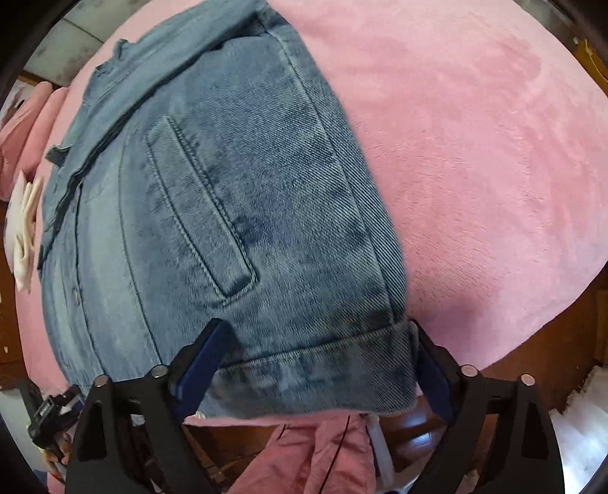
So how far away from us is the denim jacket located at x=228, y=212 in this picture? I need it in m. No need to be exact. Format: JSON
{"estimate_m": 0.11}
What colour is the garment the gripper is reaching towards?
The garment is a faded blue.
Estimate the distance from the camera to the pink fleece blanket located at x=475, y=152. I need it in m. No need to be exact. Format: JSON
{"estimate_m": 0.09}
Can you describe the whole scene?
A blue denim jacket is spread out on a plush pink surface, with its hem held at or close to the two dark gripper fingers at the bottom. A cream cloth and more pink fabric lie off to the left, and a brown floor shows around the edges. Another dark gripper-like device is partly visible at the lower left.
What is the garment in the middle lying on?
A soft, plush pink surface
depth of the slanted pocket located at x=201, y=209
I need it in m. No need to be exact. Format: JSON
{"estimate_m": 0.12}
